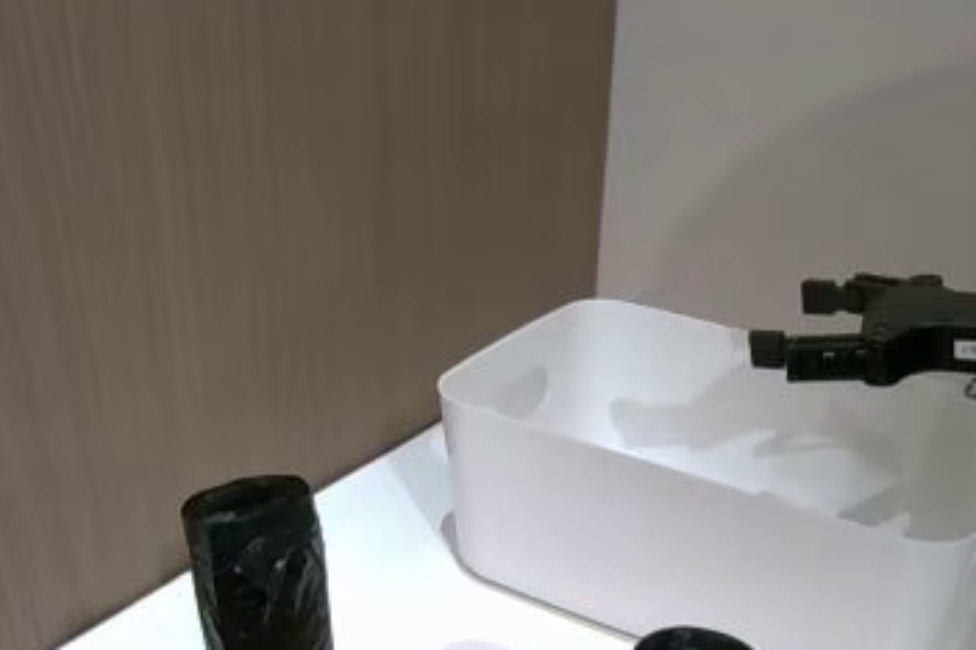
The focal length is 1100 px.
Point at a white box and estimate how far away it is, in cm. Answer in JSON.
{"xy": [646, 481], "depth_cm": 53.6}
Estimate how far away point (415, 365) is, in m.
0.764
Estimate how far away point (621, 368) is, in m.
0.727
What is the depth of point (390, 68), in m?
0.651
